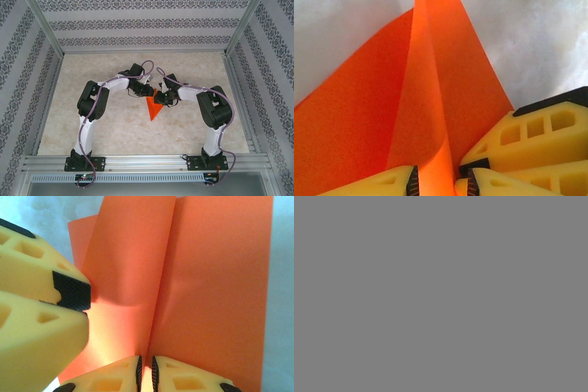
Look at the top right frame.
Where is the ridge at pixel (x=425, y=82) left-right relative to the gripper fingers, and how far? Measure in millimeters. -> left: 7
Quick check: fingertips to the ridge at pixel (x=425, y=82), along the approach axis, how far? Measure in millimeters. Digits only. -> 29
